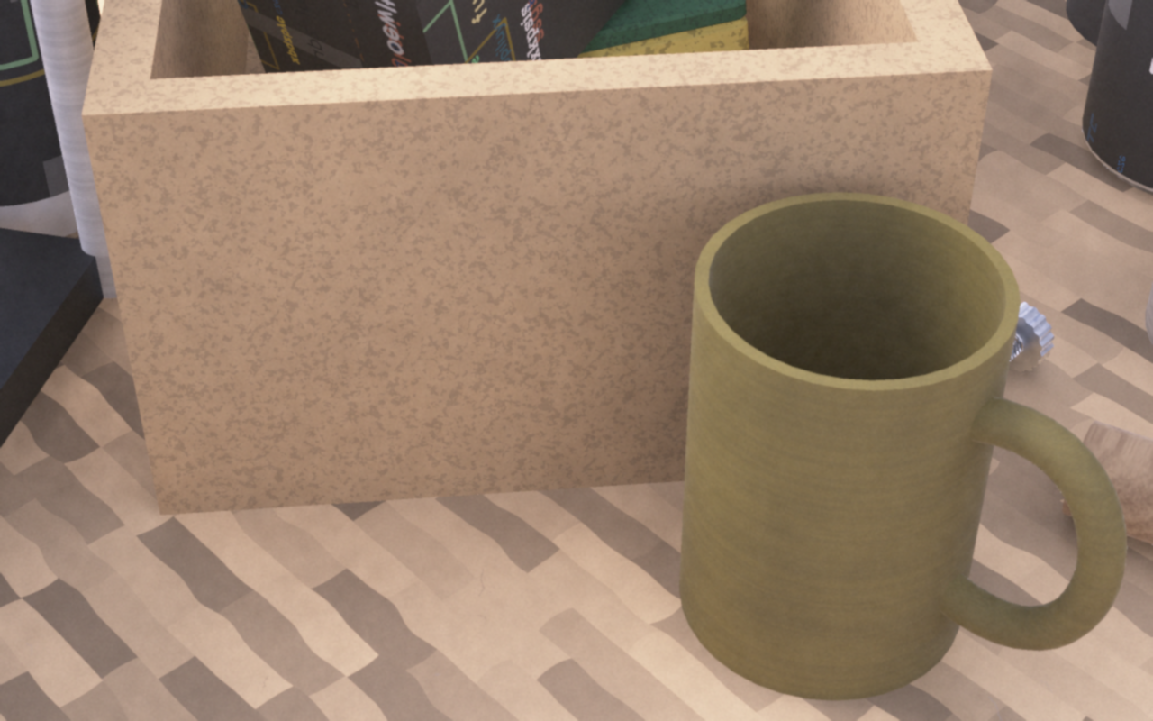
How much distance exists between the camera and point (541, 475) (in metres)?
0.49

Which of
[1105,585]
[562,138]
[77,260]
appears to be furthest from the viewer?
[77,260]

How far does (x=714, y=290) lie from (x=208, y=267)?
11.7cm

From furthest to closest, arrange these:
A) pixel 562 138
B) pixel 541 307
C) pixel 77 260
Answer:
1. pixel 77 260
2. pixel 541 307
3. pixel 562 138

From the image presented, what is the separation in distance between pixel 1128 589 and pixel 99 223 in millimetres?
296

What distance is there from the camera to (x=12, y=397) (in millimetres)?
506

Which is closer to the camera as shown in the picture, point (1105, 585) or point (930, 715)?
point (1105, 585)

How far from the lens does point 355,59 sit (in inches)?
19.24

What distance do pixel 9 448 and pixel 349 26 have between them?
0.476 ft

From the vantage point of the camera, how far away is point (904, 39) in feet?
1.45

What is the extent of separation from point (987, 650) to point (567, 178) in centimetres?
14.9

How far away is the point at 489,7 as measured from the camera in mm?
477

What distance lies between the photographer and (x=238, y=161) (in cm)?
41.8

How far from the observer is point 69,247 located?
547 mm

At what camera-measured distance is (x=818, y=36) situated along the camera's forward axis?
540mm

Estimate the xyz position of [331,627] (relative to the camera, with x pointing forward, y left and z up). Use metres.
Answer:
(0.454, 0.059, -0.064)

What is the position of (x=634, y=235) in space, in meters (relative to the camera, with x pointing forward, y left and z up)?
(0.441, -0.014, 0.029)

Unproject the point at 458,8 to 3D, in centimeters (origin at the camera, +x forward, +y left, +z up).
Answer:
(46.5, 2.9, 8.6)

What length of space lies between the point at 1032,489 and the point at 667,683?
0.12 metres

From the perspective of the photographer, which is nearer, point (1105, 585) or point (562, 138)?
point (1105, 585)

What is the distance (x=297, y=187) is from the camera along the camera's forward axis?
0.42 meters

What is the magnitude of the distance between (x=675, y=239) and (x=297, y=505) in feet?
0.40

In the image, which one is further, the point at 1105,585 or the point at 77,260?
the point at 77,260
